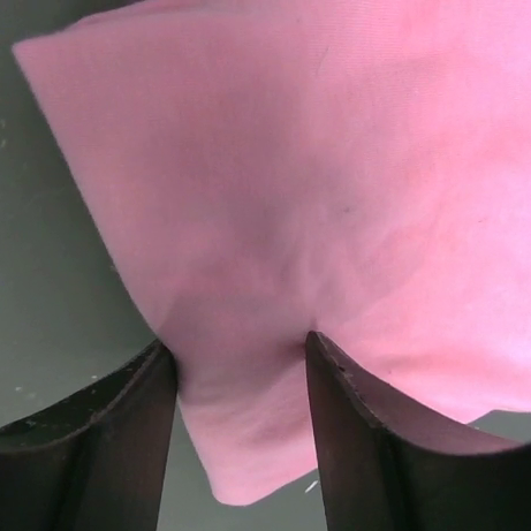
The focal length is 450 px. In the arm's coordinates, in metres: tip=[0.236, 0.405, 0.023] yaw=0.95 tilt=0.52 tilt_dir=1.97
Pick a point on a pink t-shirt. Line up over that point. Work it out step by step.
Pink t-shirt: pixel (346, 173)
Going straight down, the gripper lands at: (242, 341)
Gap right in the image ≈ 0.028 m
Gap up in the image ≈ 0.056 m
Image right, in the arm's axes = (cos(yaw), sin(yaw)) = (cos(0.95), sin(0.95)) = (0.582, 0.813)
Image up, in the arm's axes = (-sin(yaw), cos(yaw)) = (-0.813, 0.582)
Move = gap right · image right + gap up · image up = 0.028 · (0.582, 0.813) + 0.056 · (-0.813, 0.582) = (-0.029, 0.055) m
Goal = tip + move = (0.236, 0.405) + (-0.029, 0.055) = (0.207, 0.460) m
Distance to move = √((-0.029)² + 0.055²) = 0.062 m
Lined up already (within 0.02 m)? 0.062 ≥ 0.02, so no
